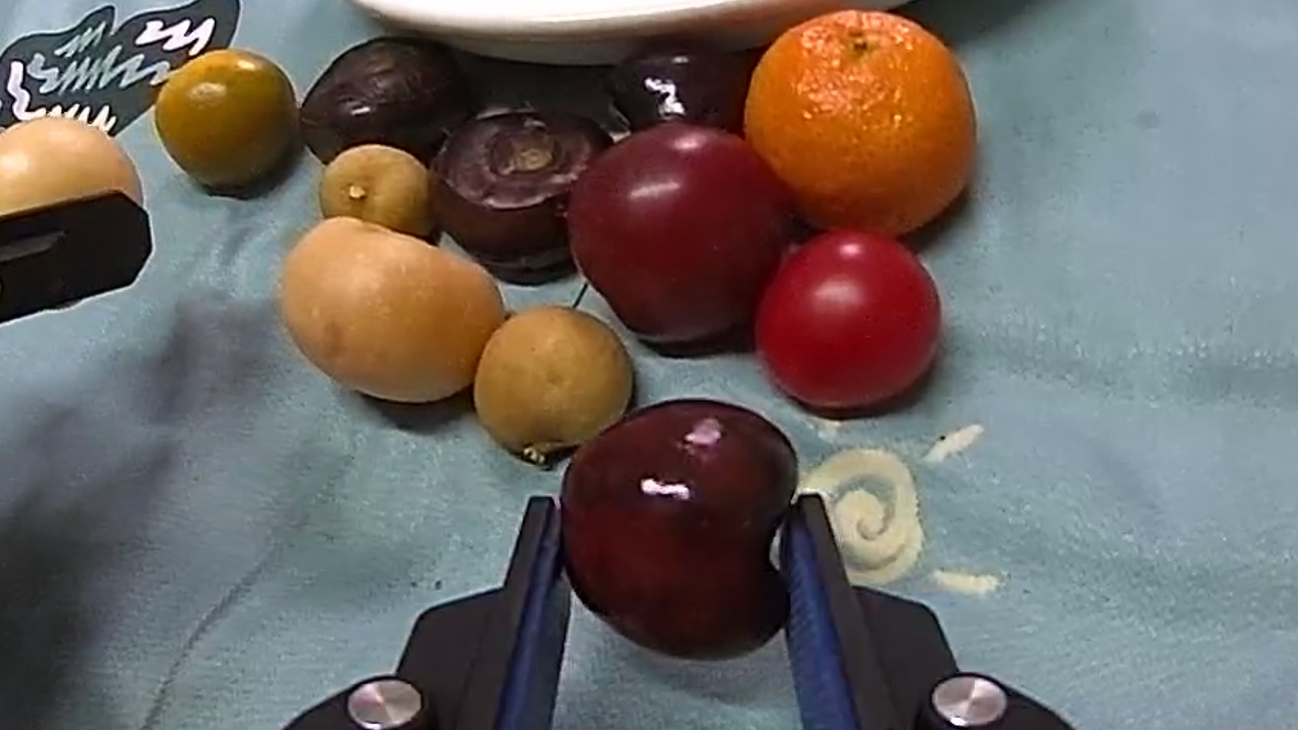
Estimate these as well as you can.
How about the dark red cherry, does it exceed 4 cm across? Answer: nope
